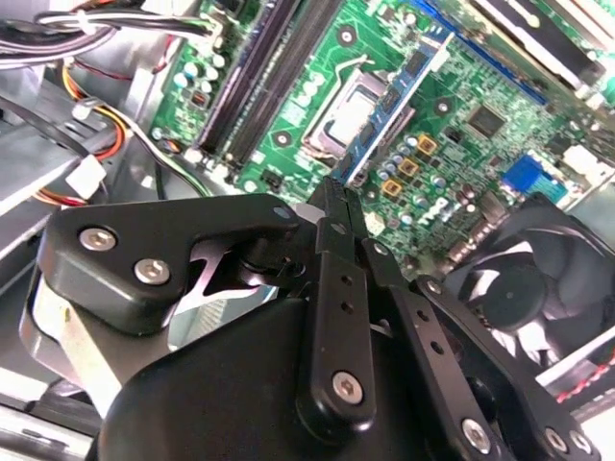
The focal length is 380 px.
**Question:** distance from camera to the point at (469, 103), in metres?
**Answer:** 0.240

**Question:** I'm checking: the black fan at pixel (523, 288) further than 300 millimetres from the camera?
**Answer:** No.

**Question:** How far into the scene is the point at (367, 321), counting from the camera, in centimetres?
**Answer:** 8.4

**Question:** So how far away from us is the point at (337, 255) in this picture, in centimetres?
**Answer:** 11.0

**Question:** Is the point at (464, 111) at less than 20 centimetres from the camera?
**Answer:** No.

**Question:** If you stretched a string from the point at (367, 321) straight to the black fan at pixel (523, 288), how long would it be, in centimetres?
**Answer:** 14.4

